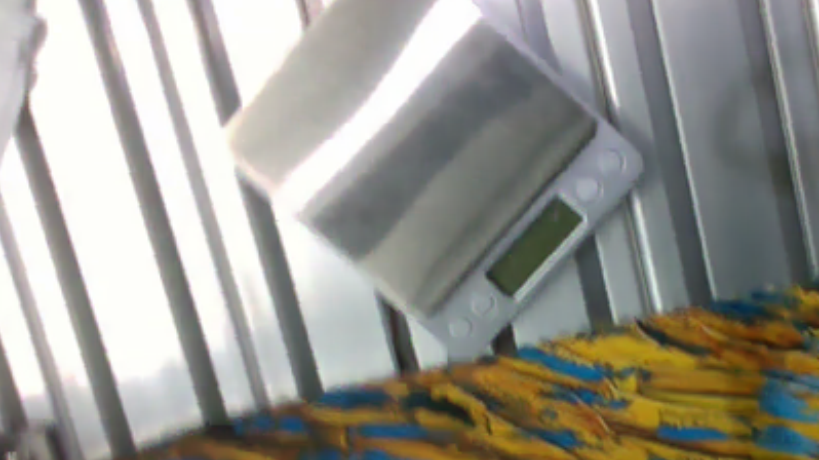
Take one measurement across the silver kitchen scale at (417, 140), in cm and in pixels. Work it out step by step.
True size ≈ 12.1 cm
Edges: (302, 40), (562, 264)
Apparent size = √((562 − 302)² + (264 − 40)²) = 343 px
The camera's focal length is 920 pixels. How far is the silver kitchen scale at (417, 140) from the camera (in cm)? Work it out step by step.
Depth = focal length × true size ÷ apparent size = 920 × 12.1 ÷ 343 = 32.5 cm
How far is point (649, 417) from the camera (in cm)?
36.6
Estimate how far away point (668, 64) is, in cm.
34.3
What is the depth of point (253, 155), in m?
0.336
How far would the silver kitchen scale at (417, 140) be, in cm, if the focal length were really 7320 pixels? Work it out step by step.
Depth = focal length × true size ÷ apparent size = 7320 × 12.1 ÷ 343 = 258.2 cm
